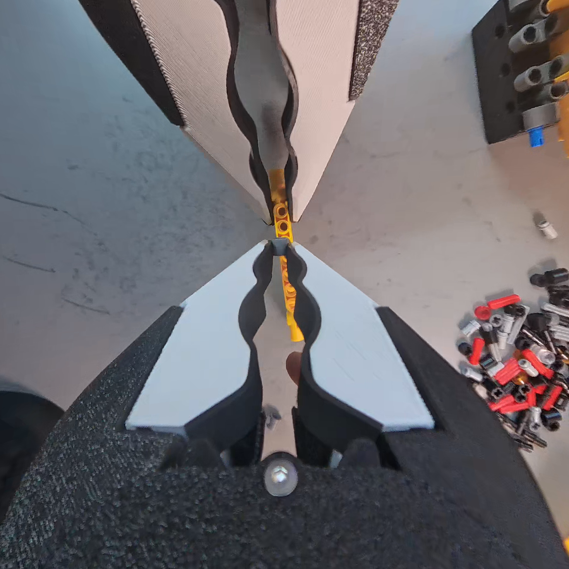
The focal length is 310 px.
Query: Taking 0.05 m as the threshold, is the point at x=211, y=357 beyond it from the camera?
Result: yes
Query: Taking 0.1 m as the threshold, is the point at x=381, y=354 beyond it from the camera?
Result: no
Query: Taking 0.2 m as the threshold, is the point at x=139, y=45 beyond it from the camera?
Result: no
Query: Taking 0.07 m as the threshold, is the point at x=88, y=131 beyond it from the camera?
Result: yes
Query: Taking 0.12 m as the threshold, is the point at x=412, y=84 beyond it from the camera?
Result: yes
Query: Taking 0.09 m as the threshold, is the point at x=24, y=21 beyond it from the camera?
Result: yes
